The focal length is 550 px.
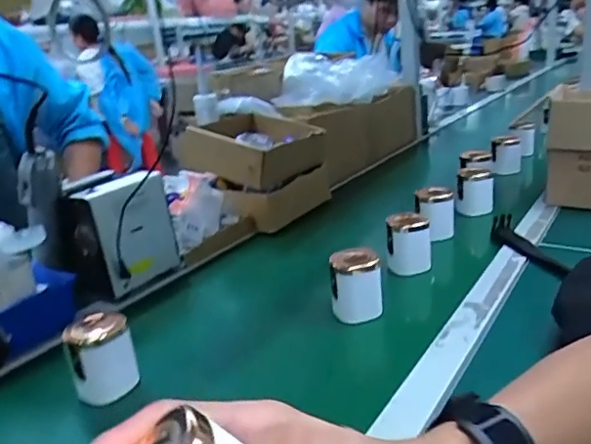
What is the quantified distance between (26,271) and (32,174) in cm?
11.8

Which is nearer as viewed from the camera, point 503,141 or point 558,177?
point 558,177

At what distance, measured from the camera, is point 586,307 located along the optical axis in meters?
0.537

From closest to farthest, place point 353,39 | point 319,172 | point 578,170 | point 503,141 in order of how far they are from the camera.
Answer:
point 578,170, point 319,172, point 503,141, point 353,39

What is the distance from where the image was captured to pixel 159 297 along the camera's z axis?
77.8 cm

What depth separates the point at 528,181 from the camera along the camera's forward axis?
1.316m

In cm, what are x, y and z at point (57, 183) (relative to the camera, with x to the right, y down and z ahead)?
(-30.1, -4.9, 70.0)

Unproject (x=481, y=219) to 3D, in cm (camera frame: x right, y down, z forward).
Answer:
(32.3, -0.4, 94.6)

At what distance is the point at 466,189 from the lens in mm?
933

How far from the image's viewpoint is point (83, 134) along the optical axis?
4.128ft

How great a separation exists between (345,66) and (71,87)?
0.613 metres

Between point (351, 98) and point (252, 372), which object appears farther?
point (351, 98)

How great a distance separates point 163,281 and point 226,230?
174 millimetres

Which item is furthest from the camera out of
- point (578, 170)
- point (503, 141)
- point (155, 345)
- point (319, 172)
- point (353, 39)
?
point (353, 39)

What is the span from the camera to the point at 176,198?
1067 millimetres

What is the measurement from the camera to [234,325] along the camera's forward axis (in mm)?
831

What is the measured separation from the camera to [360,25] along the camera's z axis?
2107 mm

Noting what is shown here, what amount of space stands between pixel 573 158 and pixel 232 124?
634mm

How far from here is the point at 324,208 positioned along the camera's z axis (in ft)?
3.461

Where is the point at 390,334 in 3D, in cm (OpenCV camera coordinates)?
(14.2, 16.9, 81.6)

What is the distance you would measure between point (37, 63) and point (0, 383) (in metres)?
0.794

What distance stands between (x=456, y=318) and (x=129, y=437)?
47.9 cm

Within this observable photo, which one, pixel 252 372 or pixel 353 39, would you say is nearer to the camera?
pixel 252 372
